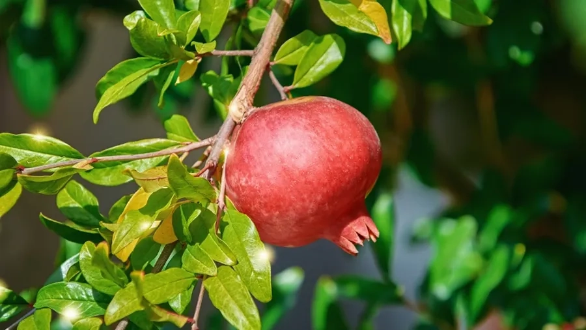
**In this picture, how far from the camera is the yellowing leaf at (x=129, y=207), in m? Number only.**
0.53

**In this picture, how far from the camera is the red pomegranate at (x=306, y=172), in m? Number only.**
0.50

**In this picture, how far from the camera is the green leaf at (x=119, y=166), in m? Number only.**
0.57

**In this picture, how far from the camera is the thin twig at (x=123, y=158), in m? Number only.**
0.52

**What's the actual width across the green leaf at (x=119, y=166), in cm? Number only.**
2

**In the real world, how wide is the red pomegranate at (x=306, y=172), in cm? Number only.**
8

